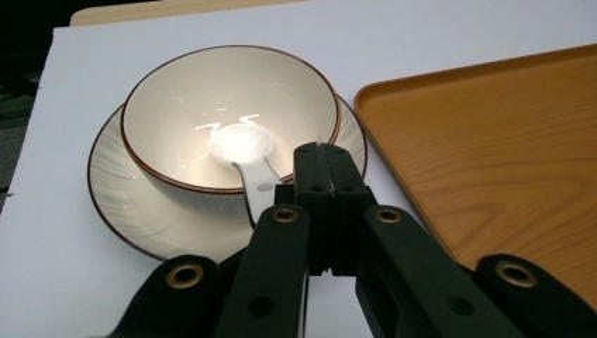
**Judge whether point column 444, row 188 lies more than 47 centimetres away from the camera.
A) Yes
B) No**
B

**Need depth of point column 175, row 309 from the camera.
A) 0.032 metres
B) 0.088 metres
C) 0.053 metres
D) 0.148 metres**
C

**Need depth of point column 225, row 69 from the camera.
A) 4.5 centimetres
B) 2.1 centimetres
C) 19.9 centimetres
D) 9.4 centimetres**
C

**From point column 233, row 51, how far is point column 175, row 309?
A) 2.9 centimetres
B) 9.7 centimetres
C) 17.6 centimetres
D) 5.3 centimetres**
C

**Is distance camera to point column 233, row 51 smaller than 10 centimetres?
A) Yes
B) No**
B

